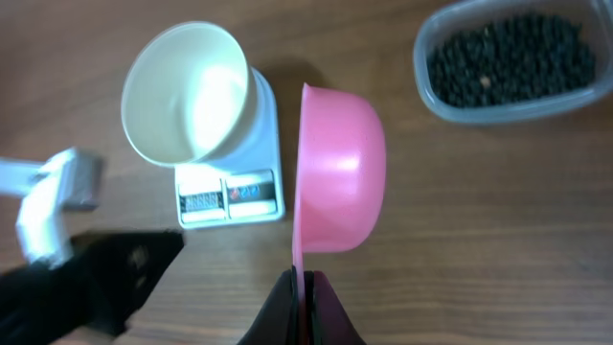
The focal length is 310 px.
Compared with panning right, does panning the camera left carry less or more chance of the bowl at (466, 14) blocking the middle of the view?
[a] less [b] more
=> a
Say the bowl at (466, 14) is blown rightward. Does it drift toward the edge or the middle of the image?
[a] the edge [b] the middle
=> a
